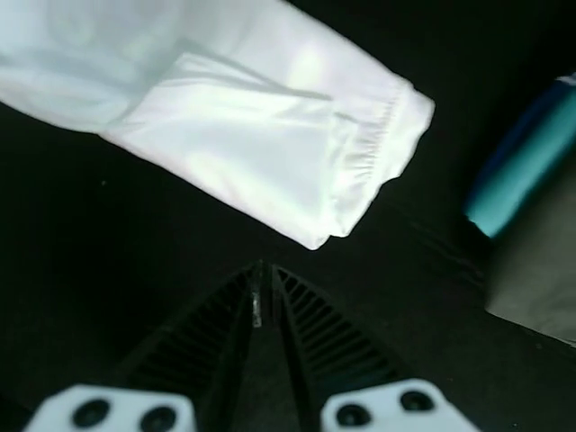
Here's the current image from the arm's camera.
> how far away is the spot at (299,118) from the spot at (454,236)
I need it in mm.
136 mm
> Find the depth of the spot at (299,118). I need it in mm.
242 mm
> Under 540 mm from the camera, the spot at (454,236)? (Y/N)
Y
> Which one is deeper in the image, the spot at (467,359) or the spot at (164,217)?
the spot at (467,359)
